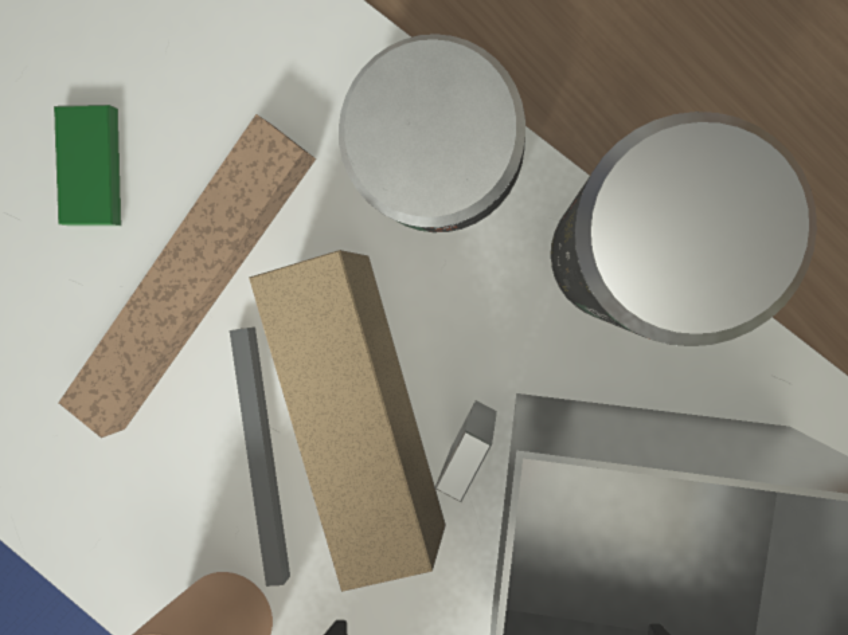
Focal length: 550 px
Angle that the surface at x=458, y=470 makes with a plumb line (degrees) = 90 deg
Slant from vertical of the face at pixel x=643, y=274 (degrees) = 90 deg
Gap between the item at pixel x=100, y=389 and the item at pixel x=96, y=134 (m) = 0.036 metres
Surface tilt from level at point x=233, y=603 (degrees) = 87 deg
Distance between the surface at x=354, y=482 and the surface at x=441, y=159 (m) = 0.148 metres
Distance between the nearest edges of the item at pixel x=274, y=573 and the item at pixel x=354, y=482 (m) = 0.027 metres
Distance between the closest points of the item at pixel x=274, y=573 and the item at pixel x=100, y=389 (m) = 0.018 metres
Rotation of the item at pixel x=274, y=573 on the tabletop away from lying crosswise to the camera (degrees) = 83 deg
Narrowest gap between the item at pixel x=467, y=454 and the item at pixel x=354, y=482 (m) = 0.014 metres
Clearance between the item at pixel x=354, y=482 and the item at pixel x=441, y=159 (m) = 0.023 metres
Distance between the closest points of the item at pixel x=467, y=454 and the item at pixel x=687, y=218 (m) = 0.067 metres
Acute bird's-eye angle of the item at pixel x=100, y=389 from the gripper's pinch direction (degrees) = 53 deg
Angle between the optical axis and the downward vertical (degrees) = 10 deg
